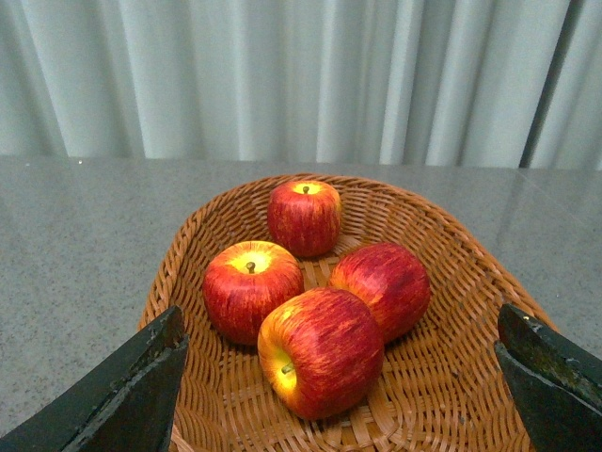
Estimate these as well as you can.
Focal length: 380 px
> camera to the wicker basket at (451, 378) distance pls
24.9 cm
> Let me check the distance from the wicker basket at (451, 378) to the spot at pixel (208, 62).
56.6 cm
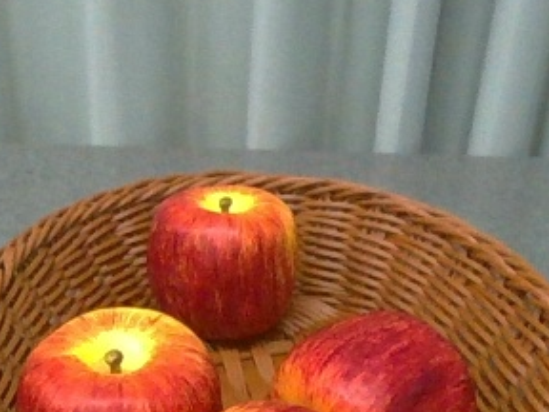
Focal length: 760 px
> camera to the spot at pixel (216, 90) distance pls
66.9 cm
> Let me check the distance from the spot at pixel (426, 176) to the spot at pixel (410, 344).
37.5 cm
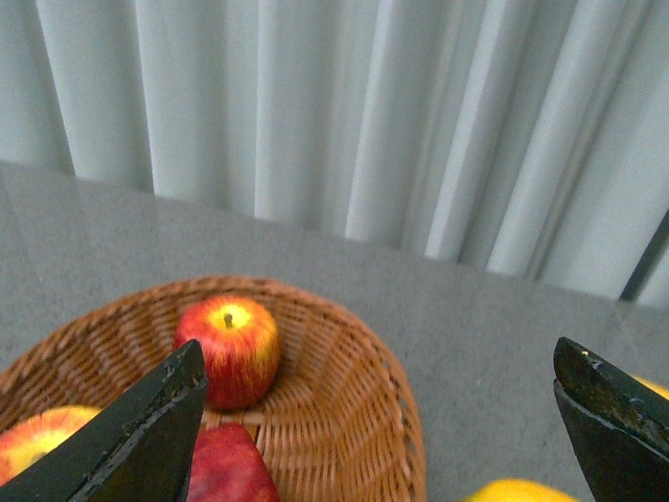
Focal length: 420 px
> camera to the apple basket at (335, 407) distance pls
29.0 cm
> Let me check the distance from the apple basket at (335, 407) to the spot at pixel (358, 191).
30.0 cm
